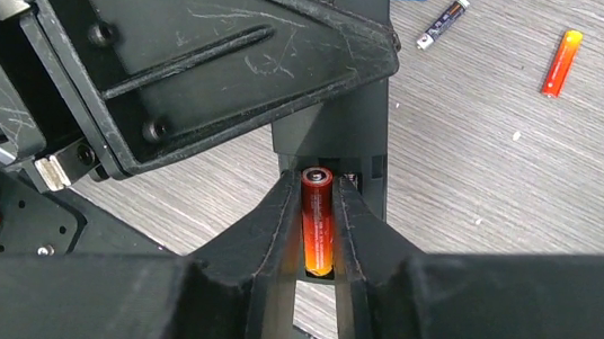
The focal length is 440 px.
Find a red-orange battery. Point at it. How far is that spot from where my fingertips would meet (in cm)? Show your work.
Where the fingertips would meet: pixel (314, 187), depth ≈ 14.9 cm
Red-orange battery: pixel (317, 179), depth ≈ 13.6 cm
Forward = object depth - fingertip depth = 13.6 - 14.9 = -1.3 cm
Right of the fingertips ≈ 0.1 cm
Down from the fingertips ≈ -0.4 cm
Total distance = √(forward² + right² + down²) = √((-1.3)² + 0.1² + (-0.4)²) = 1.4 cm
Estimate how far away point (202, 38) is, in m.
0.12
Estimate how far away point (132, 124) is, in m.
0.12
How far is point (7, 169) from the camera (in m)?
0.34
